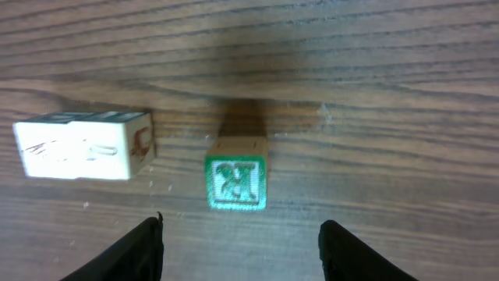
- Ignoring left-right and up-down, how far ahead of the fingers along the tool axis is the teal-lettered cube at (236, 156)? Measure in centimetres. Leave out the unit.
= 3.3
